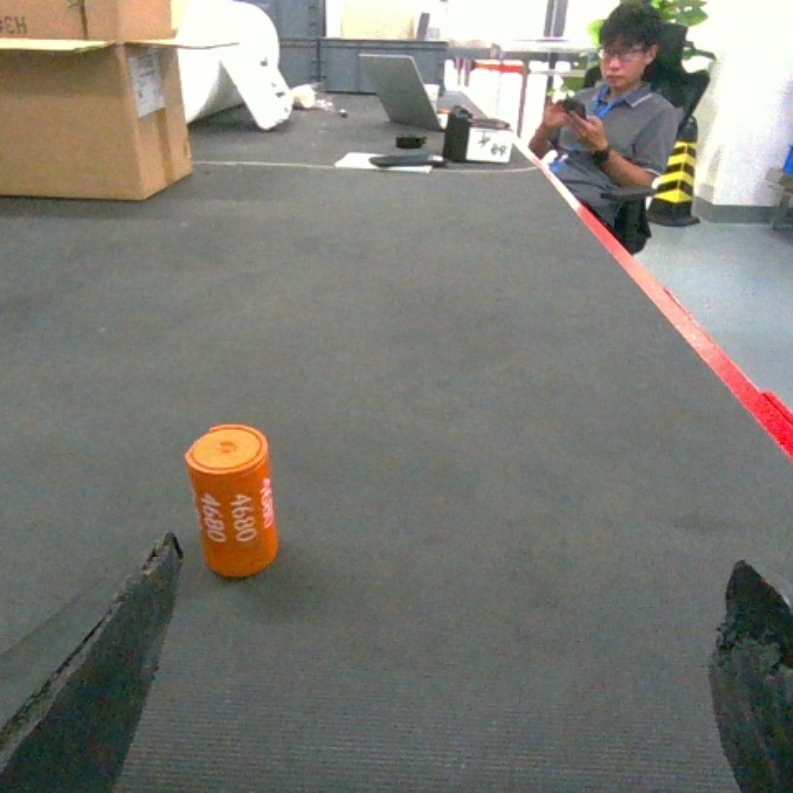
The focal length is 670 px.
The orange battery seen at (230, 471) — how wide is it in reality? around 4.2 cm
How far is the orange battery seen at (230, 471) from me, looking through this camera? around 35.8 cm
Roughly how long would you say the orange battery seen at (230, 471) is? around 9.2 cm
